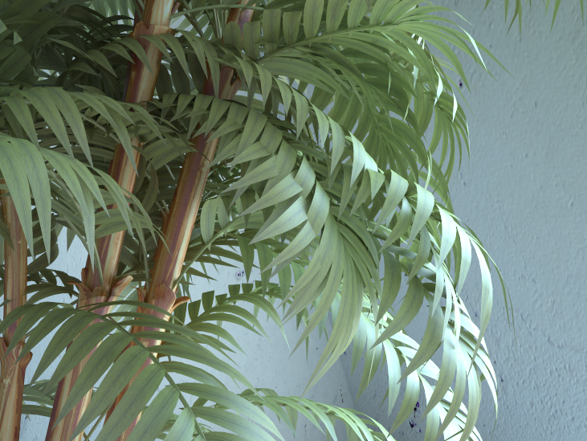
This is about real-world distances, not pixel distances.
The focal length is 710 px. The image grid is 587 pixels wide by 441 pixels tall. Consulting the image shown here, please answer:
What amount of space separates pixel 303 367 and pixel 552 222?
1.08 metres

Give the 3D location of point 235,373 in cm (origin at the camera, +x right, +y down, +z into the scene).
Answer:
(-5, 13, 59)

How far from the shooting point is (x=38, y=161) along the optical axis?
0.43 metres

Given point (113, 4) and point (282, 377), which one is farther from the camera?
point (282, 377)

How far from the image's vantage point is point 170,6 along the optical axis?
672 millimetres

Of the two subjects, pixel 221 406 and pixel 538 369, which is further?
pixel 538 369

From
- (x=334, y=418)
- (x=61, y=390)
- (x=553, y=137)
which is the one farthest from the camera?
(x=553, y=137)

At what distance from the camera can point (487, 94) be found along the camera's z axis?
1601 millimetres

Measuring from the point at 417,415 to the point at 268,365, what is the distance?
1.71 ft

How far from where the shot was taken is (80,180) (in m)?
0.48

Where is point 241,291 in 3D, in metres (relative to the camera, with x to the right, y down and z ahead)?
(-0.16, 0.22, 2.19)

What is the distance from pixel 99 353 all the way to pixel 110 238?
0.54 ft

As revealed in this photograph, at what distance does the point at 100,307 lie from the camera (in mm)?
623

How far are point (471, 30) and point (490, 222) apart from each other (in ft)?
1.56

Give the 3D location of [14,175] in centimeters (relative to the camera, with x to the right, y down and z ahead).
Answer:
(-15, -2, 40)

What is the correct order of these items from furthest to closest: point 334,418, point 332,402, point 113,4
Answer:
point 332,402
point 113,4
point 334,418

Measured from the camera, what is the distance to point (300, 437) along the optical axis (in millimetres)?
2426

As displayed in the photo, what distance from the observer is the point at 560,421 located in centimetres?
188

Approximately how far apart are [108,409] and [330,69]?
1.36ft

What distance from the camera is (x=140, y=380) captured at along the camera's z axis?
0.51 meters

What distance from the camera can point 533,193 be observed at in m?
1.63

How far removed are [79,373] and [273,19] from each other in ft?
1.23

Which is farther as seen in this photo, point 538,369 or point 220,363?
point 538,369
